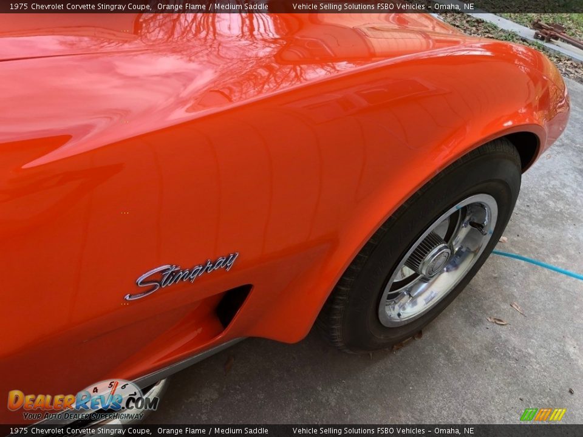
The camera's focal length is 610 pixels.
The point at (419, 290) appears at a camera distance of 1.573 meters.
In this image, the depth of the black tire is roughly 1.217 meters.
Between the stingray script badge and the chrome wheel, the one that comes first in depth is the stingray script badge.
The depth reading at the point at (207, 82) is 0.980 meters.
